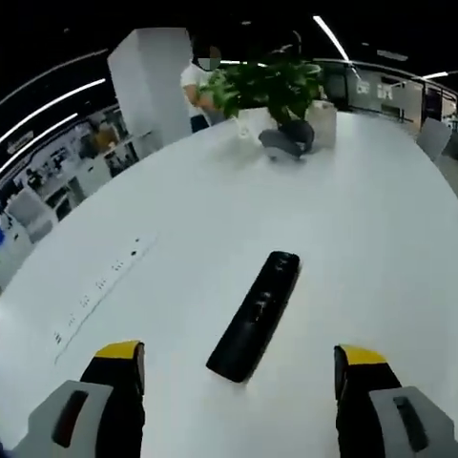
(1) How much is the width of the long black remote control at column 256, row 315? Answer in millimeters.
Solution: Around 42 mm
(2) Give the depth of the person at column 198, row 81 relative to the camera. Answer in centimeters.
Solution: Around 102.1 cm
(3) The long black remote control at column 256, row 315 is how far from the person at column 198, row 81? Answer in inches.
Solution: Around 58.1 in
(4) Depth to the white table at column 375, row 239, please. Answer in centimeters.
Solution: Around 24.4 cm
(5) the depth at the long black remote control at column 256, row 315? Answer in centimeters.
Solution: Around 18.8 cm
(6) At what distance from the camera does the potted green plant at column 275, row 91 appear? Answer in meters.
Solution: Around 0.411 m
